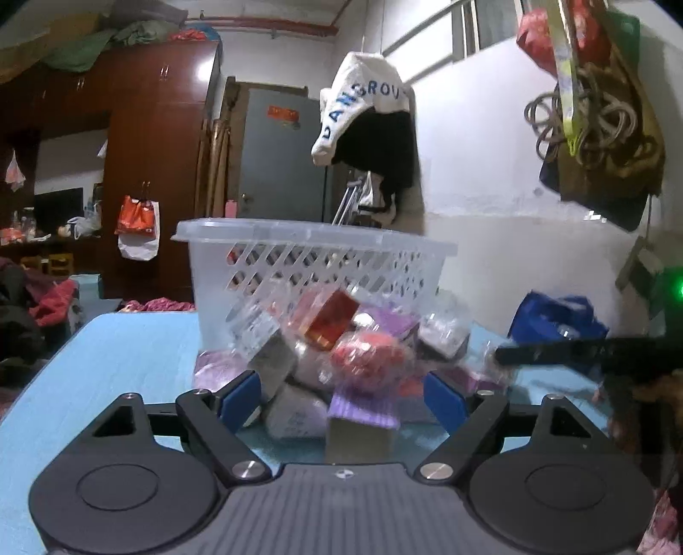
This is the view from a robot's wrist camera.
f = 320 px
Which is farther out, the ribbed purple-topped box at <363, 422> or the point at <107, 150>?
point at <107, 150>

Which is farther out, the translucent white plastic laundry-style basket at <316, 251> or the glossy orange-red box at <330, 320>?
translucent white plastic laundry-style basket

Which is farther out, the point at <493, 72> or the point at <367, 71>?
point at <367, 71>

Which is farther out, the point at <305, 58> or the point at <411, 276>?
point at <305, 58>

